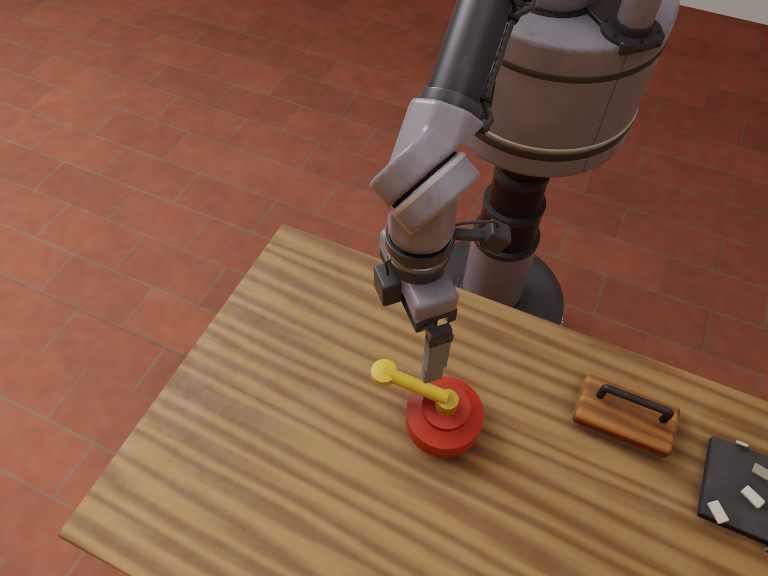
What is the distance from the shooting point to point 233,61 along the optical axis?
8.947 feet

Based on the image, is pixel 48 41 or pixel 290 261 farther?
pixel 48 41

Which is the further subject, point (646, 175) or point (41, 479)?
point (646, 175)

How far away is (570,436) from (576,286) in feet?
4.03

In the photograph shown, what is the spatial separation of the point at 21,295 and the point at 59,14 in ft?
5.48

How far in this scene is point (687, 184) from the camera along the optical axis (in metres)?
2.30

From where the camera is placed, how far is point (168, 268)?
2.08 m

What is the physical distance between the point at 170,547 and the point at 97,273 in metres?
1.49

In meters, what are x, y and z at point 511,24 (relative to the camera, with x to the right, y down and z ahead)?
(0.111, -0.228, 0.528)

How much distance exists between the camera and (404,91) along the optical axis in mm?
2611

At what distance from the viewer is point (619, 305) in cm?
199.4

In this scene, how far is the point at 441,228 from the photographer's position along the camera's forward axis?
1.802ft

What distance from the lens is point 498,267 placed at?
147.0cm

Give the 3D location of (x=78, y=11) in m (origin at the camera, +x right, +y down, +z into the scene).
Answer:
(-1.479, -1.339, 2.948)

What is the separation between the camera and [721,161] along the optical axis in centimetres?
237.3

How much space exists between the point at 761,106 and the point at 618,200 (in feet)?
2.94

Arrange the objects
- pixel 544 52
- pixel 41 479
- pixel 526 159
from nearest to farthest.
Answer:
pixel 544 52 → pixel 526 159 → pixel 41 479

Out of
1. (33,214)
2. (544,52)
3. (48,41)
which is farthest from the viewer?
(48,41)

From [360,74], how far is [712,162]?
1485mm

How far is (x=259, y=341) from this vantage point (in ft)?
3.20

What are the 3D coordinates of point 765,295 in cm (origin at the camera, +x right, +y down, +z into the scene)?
(126.4, 2.5, 201.7)

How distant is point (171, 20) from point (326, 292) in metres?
2.45

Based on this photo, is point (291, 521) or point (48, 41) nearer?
point (291, 521)
